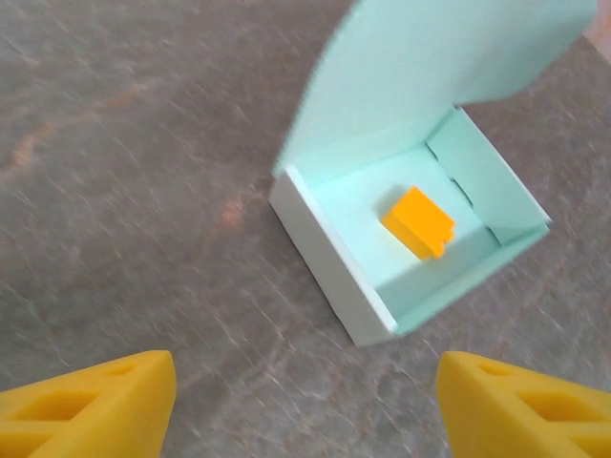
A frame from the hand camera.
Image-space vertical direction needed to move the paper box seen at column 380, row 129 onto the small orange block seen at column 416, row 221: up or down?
down
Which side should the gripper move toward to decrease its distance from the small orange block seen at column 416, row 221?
right
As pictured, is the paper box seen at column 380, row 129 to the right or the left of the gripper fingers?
right
